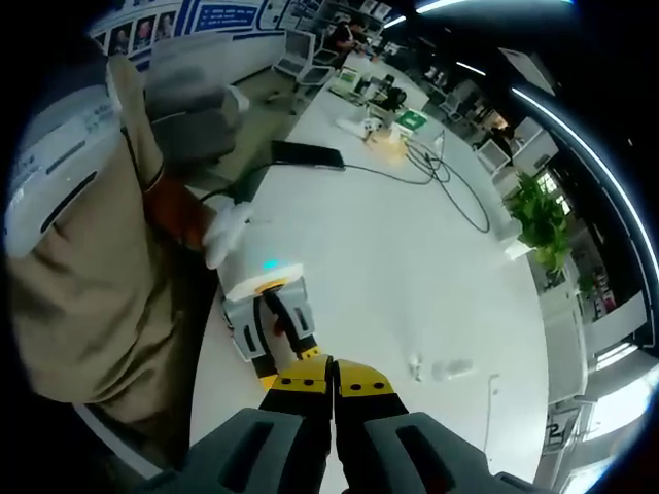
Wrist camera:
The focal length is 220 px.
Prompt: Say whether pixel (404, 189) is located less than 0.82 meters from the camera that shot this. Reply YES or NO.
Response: YES

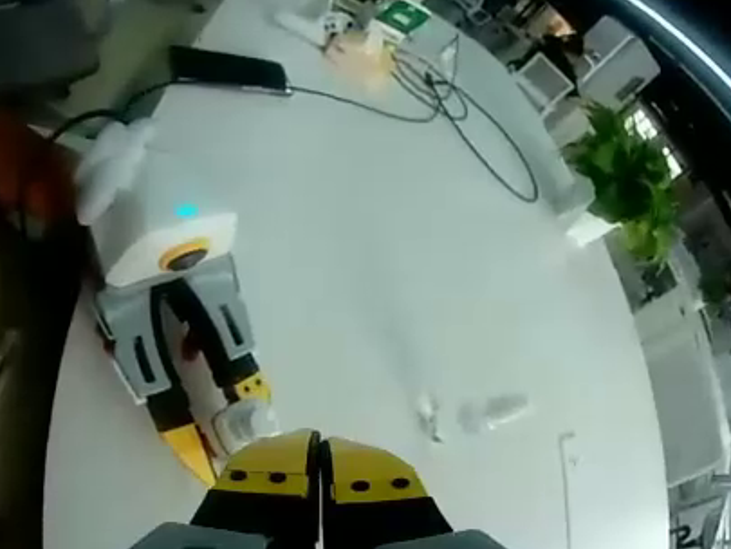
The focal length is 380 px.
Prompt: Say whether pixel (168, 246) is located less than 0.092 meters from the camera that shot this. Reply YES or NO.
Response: NO

